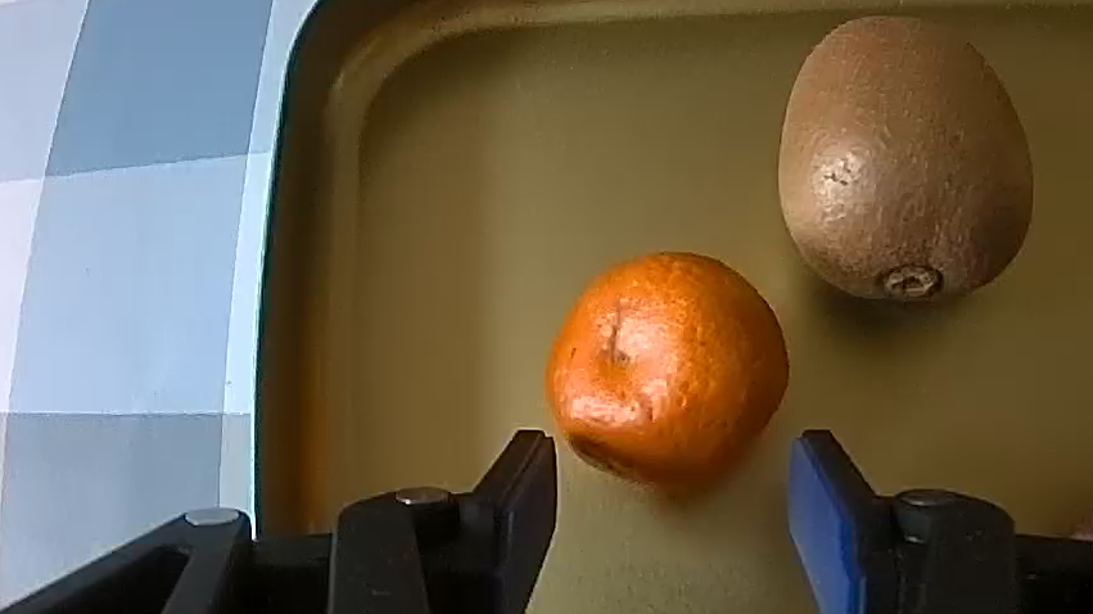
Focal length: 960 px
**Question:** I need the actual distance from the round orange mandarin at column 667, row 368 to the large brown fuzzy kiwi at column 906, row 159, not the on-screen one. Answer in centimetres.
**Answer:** 5.7

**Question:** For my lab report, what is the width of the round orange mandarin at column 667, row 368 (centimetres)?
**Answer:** 4.2

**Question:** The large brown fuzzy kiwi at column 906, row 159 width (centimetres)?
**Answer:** 5.0

